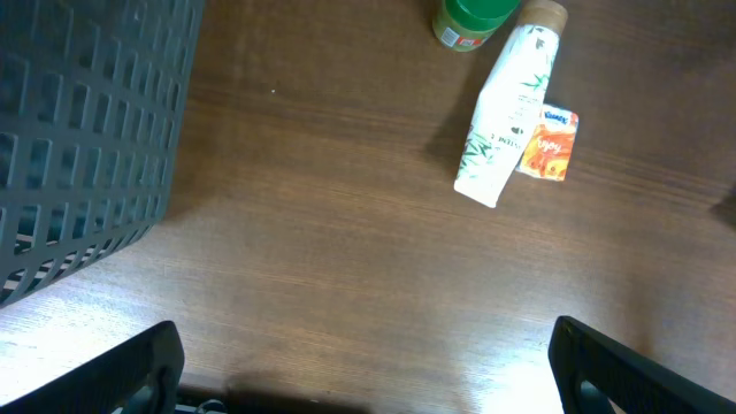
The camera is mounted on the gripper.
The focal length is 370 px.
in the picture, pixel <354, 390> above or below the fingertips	below
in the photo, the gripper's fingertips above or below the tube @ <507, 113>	below
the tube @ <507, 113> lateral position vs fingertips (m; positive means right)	0.144
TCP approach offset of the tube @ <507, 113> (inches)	12.7
